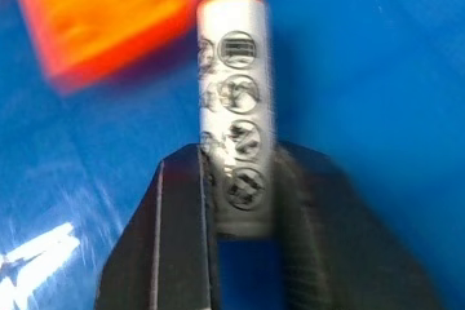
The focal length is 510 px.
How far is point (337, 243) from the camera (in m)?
0.067
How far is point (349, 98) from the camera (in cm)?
11.1
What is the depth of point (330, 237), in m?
0.068
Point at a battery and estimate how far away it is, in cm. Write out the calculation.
Location: (233, 111)
Edge pixels: (201, 116), (274, 114)
Size in pixels = √((274 − 201)² + (116 − 114)²) = 73 px
Physical size ≈ 1.4 cm
Depth = focal length × physical size ÷ size in pixels = 510 × 1.4 ÷ 73 = 9.8 cm
